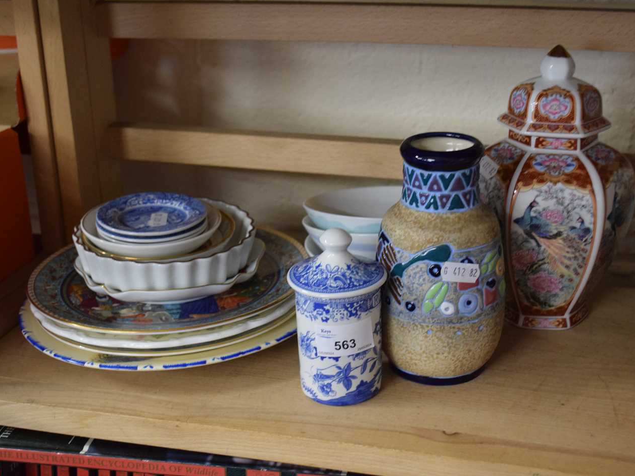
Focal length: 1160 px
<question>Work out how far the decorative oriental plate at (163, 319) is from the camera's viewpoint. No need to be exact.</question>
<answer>107 centimetres</answer>
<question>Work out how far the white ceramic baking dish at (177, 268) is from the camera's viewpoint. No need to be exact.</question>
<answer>107 centimetres</answer>
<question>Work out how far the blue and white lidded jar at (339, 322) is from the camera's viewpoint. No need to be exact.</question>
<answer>98 centimetres</answer>
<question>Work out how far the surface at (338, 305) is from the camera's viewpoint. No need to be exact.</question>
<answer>98 centimetres</answer>
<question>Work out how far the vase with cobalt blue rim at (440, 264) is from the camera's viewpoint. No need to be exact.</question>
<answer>99 centimetres</answer>
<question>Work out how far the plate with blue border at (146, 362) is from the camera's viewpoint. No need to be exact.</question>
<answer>103 centimetres</answer>
